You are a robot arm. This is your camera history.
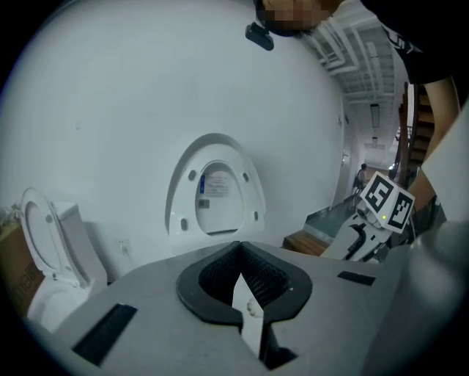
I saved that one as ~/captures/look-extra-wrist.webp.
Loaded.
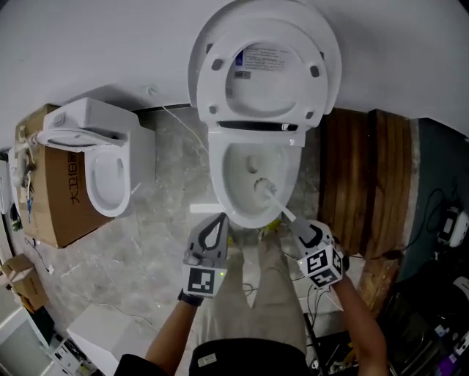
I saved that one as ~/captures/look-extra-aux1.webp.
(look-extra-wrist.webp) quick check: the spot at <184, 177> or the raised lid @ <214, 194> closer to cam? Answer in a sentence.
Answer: Comparing the spot at <184, 177> with the raised lid @ <214, 194>, the nearer to the camera is the spot at <184, 177>.
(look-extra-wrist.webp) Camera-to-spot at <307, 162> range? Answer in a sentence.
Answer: Relative to the camera, the spot at <307, 162> sits at a depth of 93.1 centimetres.
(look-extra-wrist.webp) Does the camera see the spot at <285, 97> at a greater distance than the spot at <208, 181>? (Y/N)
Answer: Y
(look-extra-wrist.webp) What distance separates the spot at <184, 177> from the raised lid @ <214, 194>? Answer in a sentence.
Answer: The direct distance between the spot at <184, 177> and the raised lid @ <214, 194> works out to 15.5 centimetres.
